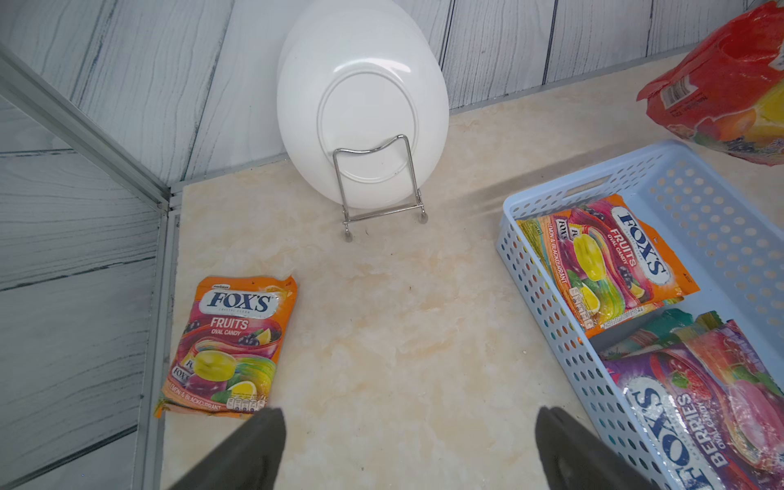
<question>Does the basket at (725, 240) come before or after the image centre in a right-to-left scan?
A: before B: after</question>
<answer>A: before</answer>
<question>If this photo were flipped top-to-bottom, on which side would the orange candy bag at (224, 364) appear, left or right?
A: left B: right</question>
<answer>A: left</answer>
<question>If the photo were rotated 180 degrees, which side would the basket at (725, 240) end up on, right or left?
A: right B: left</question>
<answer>B: left</answer>
